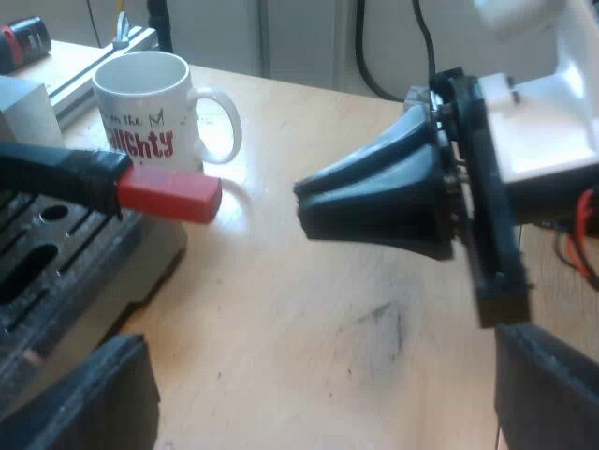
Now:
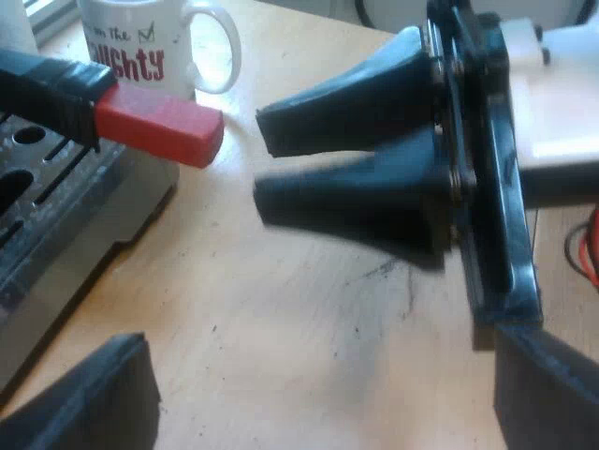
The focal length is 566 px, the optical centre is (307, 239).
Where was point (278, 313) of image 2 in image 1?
[277, 360]
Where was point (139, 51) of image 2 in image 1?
[151, 133]
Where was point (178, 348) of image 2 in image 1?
[186, 395]
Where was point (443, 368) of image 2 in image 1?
[429, 404]
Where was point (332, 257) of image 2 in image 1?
[327, 306]
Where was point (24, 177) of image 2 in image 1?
[50, 250]
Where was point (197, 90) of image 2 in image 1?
[205, 162]
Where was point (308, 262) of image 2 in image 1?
[304, 312]
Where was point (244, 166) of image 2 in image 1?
[246, 227]
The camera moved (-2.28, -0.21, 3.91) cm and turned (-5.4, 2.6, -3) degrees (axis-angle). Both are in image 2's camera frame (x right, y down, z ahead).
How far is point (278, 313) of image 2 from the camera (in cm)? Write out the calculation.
In image 1: (277, 360)
Lens distortion: small
With the camera's turn undone = (277, 360) rotated by (5.4, -2.6, 3) degrees = (247, 303)
Disparity in x = 247 − 278 = -31 px
Pixels from centre = 247 − 307 = -60 px
Depth = (focal length × move right − pixels from centre × move ahead) ÷ disparity = (566 × (-2.28) − (-60) × 3.91) ÷ (-31) = (-1290.48 − (-234.6)) ÷ (-31) = -1055.88 ÷ (-31) = 34.1 cm
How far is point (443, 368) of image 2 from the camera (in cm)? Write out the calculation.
In image 1: (429, 404)
Lens distortion: small
With the camera's turn undone = (429, 404) rotated by (5.4, -2.6, 3) degrees = (393, 352)
Disparity in x = 393 − 443 = -50 px
Pixels from centre = 393 − 307 = 86 px
Depth = (focal length × move right − pixels from centre × move ahead) ÷ disparity = (566 × (-2.28) − 86 × 3.91) ÷ (-50) = (-1290.48 − 336.26) ÷ (-50) = -1626.74 ÷ (-50) = 32.5 cm
